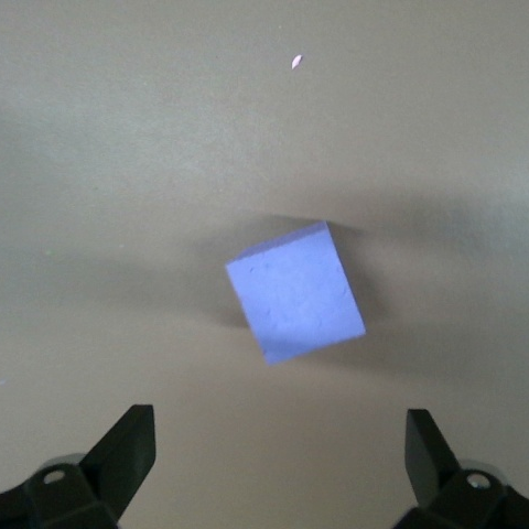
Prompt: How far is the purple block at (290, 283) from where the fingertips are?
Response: roughly 3.5 in

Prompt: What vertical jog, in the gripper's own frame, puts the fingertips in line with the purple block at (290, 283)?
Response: up by 1.9 in

